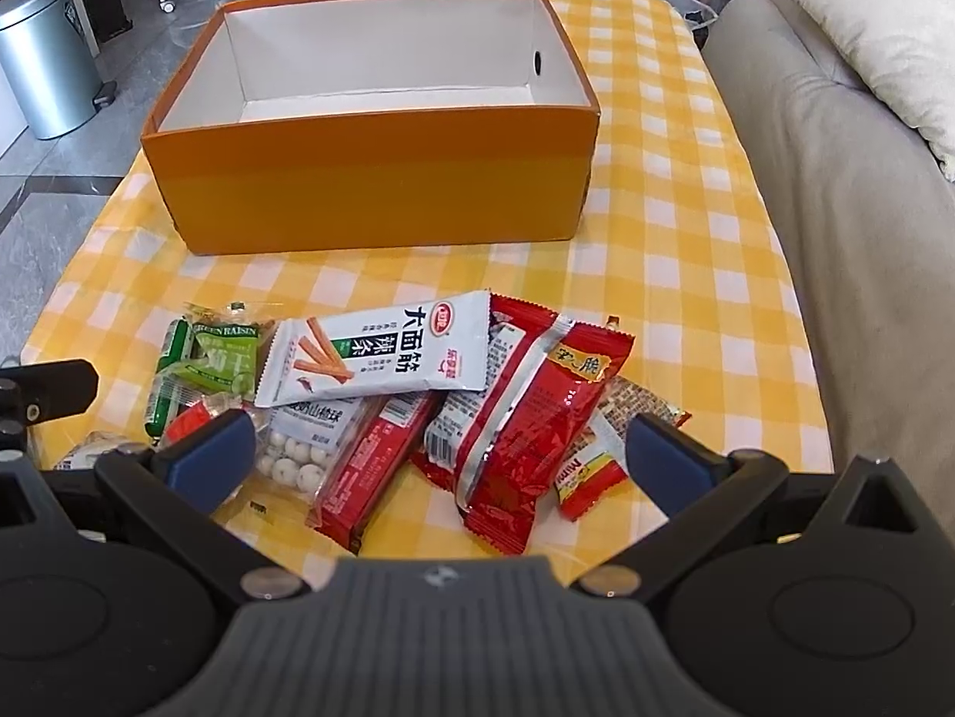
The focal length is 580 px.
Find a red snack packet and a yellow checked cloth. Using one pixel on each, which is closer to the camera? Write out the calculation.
Red snack packet: at (495, 447), depth ≈ 27.0 cm
Yellow checked cloth: at (675, 249), depth ≈ 41.0 cm
Depths: 27.0 < 41.0
Closer to the camera: red snack packet
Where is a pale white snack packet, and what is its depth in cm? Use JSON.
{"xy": [410, 346], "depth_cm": 30.7}
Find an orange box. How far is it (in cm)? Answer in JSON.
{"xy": [372, 113], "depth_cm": 32.8}
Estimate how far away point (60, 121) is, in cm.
122.9
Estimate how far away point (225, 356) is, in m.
0.313
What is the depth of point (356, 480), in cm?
28.7
